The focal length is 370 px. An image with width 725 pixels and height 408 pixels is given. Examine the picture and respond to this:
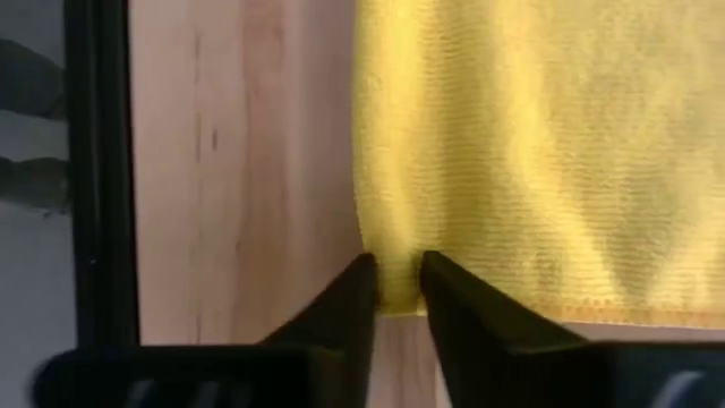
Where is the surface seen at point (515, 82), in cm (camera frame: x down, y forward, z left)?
(-3.3, 9.9, -4.0)

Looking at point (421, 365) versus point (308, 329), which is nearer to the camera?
point (308, 329)

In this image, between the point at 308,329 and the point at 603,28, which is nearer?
the point at 308,329

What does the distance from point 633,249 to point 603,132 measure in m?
0.03

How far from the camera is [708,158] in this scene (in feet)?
0.32

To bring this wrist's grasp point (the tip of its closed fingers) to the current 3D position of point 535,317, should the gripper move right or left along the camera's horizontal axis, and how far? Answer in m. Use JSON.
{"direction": "right", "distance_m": 0.020}

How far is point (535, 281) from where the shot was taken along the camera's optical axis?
9.9 cm

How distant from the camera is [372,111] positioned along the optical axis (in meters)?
0.10

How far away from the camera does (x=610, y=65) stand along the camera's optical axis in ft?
0.32

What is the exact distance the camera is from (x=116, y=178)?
112 mm

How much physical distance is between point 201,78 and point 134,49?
0.075 ft

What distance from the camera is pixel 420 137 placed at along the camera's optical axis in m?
0.10

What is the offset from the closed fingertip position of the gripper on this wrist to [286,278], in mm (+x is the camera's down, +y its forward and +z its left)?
(3, 0, 35)

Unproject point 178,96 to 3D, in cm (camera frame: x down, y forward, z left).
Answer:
(-3.3, 10.9, 5.7)

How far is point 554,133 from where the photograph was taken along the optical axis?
10.1cm

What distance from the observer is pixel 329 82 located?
0.349 ft

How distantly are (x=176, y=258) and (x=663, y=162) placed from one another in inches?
5.54

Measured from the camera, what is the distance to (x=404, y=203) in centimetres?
10.3

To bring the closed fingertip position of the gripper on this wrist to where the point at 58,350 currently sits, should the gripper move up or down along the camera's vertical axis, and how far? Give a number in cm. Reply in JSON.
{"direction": "down", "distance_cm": 2.8}

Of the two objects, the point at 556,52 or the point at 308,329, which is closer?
the point at 308,329

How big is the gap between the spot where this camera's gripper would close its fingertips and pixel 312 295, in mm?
28

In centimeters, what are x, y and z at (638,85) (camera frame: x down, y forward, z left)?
(-3.2, 9.8, -7.2)

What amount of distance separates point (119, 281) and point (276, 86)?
7.7 centimetres

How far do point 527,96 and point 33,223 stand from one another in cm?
15.4

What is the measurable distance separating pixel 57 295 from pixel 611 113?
17.4cm
